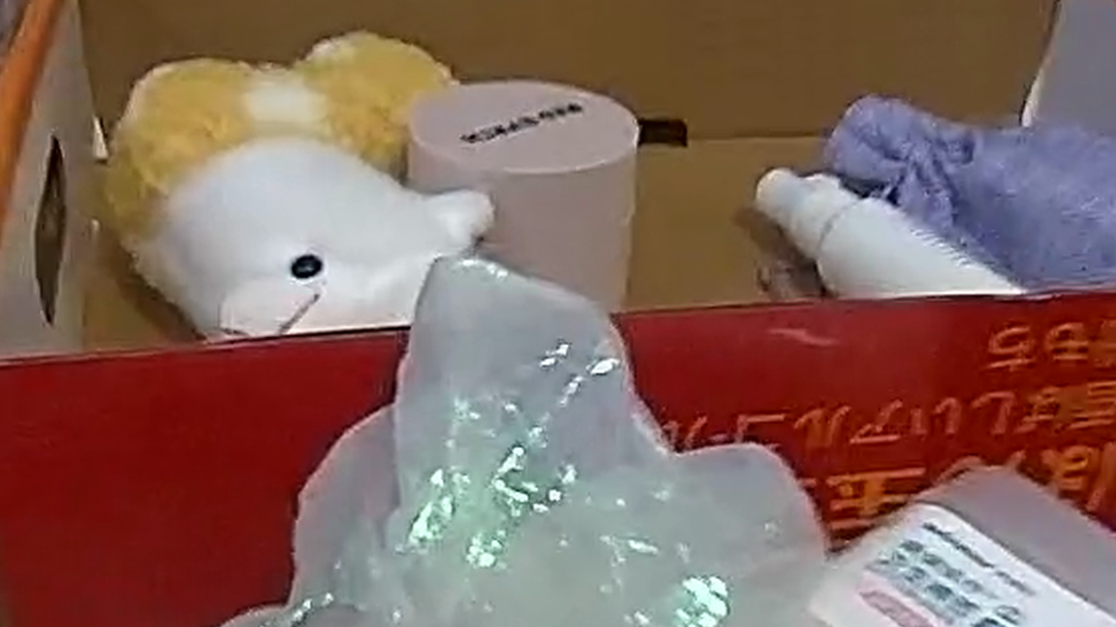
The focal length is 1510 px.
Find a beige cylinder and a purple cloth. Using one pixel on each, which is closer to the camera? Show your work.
Beige cylinder: at (524, 184), depth ≈ 33.0 cm
Purple cloth: at (1074, 194), depth ≈ 36.7 cm
Depths: 33.0 < 36.7
Closer: beige cylinder
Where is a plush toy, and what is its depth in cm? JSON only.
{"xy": [289, 204], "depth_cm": 32.0}
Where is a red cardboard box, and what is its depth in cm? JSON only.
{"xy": [1046, 404], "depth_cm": 27.1}
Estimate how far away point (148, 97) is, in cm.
35.0
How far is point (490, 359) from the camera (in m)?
0.189
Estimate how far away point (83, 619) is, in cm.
26.4
